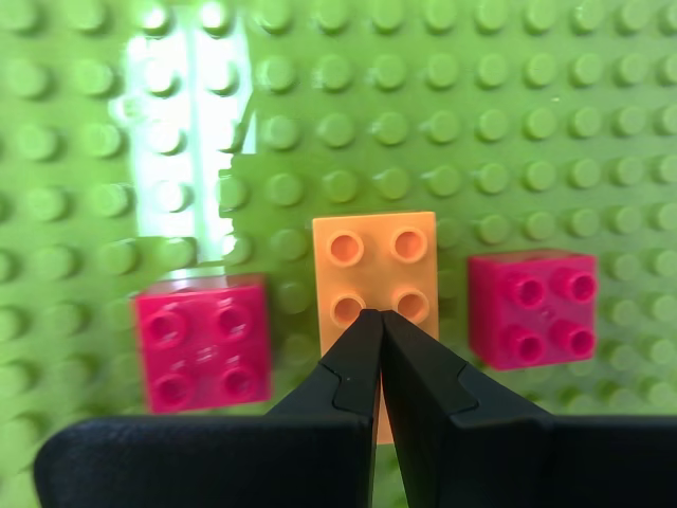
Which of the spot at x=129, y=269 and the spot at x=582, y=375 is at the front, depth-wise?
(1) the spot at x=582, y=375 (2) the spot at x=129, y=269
2
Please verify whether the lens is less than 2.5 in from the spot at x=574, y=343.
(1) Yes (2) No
2
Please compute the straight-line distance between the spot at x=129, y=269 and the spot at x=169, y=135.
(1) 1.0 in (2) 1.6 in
2
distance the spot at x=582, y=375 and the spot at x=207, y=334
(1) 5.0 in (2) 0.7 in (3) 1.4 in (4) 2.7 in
1
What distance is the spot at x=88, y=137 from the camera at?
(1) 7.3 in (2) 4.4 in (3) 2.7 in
2
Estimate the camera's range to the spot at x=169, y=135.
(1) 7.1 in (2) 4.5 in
2
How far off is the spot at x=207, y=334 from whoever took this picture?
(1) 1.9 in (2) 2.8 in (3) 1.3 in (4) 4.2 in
4
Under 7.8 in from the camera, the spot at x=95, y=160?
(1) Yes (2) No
1
